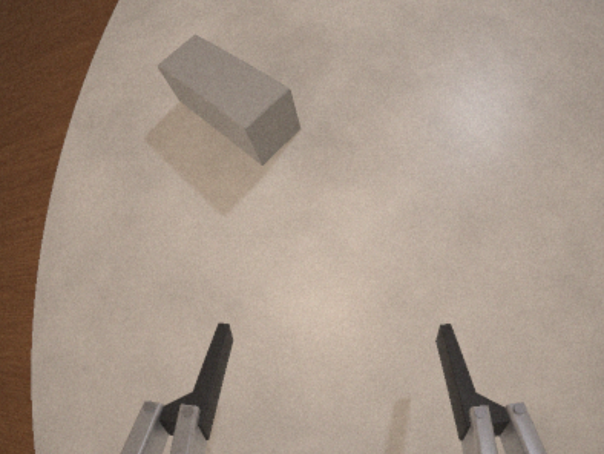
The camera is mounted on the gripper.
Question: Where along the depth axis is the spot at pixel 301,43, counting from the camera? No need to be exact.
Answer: ~0.27 metres.

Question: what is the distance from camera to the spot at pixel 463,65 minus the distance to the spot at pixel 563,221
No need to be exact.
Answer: ~0.05 metres.

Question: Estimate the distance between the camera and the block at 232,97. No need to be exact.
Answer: ~0.21 metres.

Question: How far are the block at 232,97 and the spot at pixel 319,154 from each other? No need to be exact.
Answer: ~0.06 metres.

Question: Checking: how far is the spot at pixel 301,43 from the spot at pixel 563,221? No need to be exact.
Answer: ~0.22 metres.

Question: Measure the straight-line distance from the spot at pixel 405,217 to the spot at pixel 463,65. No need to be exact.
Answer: ~0.13 metres.

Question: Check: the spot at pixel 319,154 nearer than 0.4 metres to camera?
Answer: Yes.

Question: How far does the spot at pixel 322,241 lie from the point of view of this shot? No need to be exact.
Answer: ~0.21 metres.

